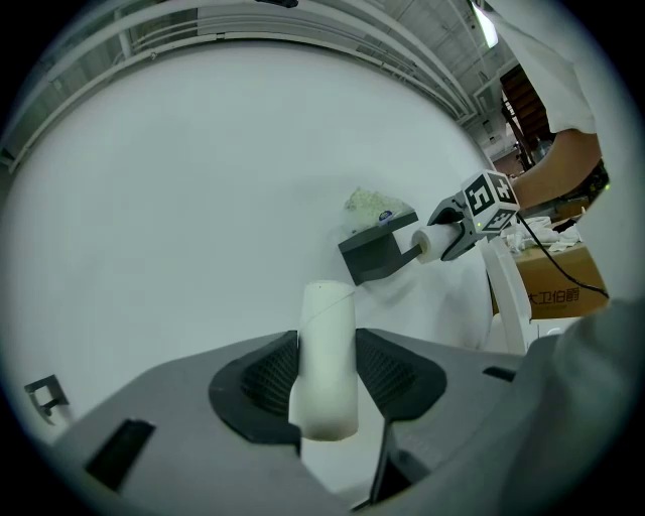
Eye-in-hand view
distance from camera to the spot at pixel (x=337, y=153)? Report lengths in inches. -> 14.8
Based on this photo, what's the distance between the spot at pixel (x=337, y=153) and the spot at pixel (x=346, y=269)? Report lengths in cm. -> 31.7
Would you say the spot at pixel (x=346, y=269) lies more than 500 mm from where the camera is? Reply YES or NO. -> NO
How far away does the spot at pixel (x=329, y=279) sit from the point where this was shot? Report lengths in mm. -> 302
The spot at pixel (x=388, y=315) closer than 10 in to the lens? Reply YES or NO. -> NO
